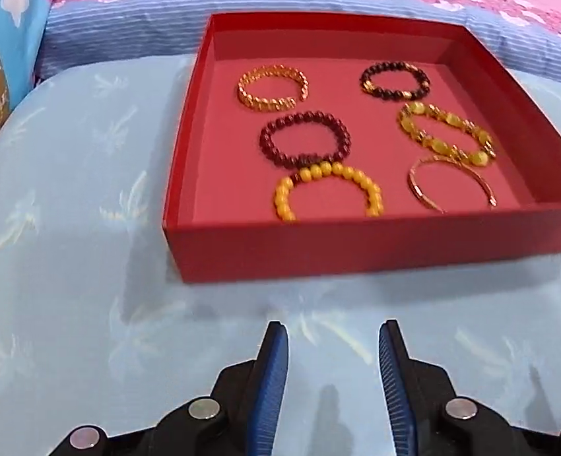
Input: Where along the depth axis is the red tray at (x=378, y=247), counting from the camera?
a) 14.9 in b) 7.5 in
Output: b)
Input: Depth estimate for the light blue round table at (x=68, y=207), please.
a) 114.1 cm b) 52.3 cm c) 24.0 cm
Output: c)
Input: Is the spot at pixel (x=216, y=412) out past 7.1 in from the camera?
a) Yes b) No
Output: b)
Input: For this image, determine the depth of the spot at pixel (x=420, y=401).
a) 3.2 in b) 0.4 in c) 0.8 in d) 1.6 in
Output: a)
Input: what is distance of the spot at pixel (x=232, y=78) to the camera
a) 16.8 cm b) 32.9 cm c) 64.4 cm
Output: b)
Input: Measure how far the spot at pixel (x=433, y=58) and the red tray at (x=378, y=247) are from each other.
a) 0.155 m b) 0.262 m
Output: b)
